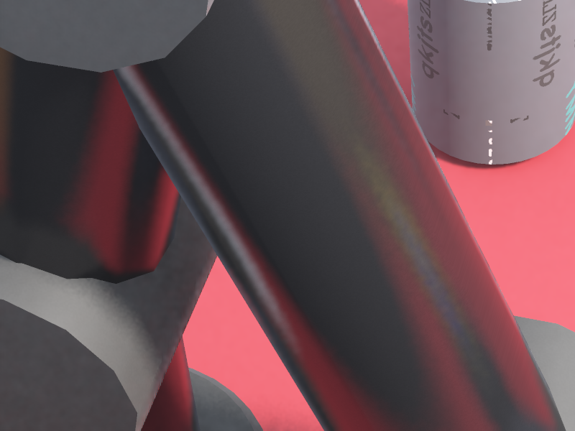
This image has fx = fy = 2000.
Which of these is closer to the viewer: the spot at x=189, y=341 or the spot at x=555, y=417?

spot at x=555, y=417

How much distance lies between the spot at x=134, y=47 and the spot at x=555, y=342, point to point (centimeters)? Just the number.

24.2

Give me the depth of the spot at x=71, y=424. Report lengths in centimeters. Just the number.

65.0

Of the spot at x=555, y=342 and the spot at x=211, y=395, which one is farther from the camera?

spot at x=211, y=395

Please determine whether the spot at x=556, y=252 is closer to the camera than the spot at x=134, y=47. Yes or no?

no

